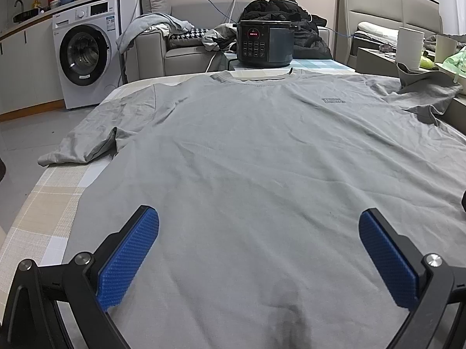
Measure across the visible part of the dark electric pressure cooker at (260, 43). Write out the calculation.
True size ≈ 28.8 cm
Opposite edges: (236, 43), (293, 45)
Apparent size = √((293 − 236)² + (45 − 43)²) = 57 px
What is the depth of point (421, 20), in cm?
257.6
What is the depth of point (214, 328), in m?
0.12
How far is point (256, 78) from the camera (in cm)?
62.7
